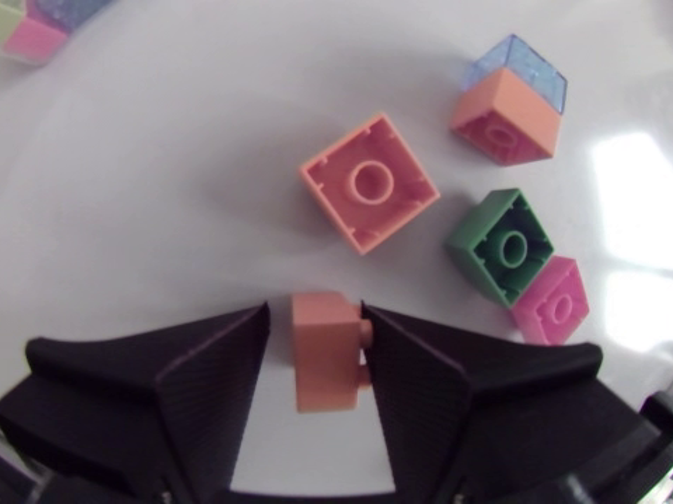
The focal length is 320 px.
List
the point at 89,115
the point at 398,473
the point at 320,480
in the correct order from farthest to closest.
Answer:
the point at 320,480, the point at 89,115, the point at 398,473

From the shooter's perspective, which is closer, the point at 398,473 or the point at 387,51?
the point at 398,473

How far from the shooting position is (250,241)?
11.1 centimetres

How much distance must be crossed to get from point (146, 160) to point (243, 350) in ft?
0.265

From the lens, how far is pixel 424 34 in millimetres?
108

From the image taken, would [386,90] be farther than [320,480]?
No

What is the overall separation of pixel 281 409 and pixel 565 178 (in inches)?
6.68

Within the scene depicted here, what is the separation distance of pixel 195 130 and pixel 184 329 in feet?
0.246

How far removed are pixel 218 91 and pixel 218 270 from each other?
68 millimetres

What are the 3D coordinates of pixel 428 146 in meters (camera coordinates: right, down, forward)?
(0.036, -0.040, 0.114)

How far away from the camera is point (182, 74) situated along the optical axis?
9.9 cm

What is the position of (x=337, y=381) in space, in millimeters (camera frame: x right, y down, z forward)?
(1, 37, 86)

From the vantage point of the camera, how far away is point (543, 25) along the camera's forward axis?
0.374 feet

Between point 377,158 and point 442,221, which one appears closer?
point 377,158

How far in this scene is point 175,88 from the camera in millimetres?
99

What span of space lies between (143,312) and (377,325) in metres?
0.091

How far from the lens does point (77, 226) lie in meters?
0.100

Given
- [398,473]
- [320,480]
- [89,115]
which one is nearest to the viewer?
[398,473]

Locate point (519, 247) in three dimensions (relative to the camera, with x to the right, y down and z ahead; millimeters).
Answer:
(68, -1, 104)

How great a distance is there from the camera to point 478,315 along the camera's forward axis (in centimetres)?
12.6

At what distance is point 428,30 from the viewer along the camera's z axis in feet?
0.354

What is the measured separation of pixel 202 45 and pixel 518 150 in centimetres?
12.9

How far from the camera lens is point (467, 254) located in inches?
4.00
